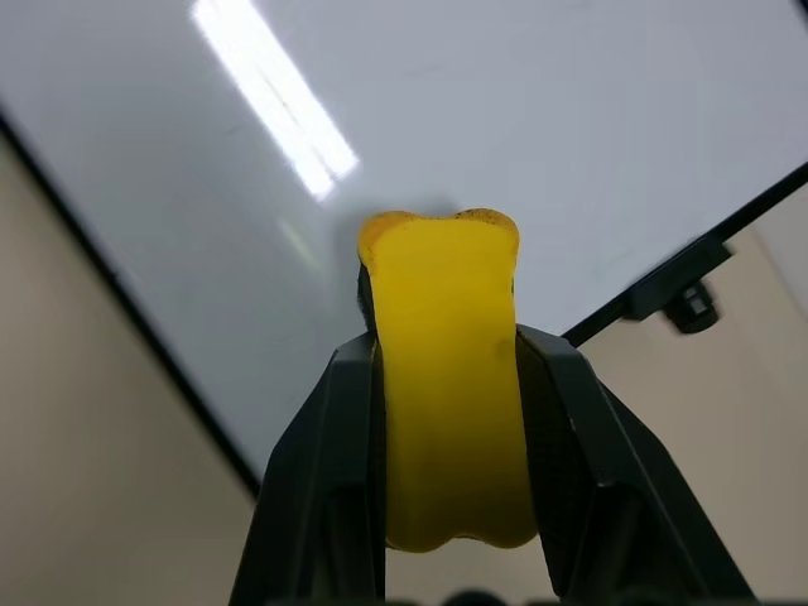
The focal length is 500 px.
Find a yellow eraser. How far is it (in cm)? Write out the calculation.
Pixel: (448, 393)
Endpoints: (437, 217), (456, 537)
Size in the image = sqrt((456 - 437)^2 + (537 - 217)^2) = 321 px
Real size ≈ 5.7 cm
Depth = focal length * real size / size in the image = 500 * 5.7 / 321 = 8.9 cm
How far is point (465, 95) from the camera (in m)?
0.12
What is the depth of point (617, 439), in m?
0.07
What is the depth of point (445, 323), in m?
0.09
